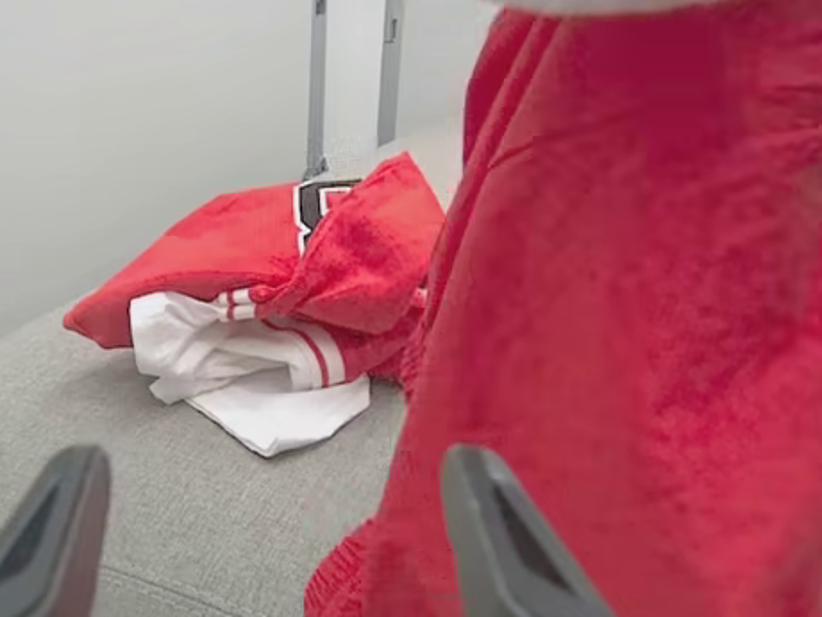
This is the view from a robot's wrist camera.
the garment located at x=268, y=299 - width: 0.169 metres
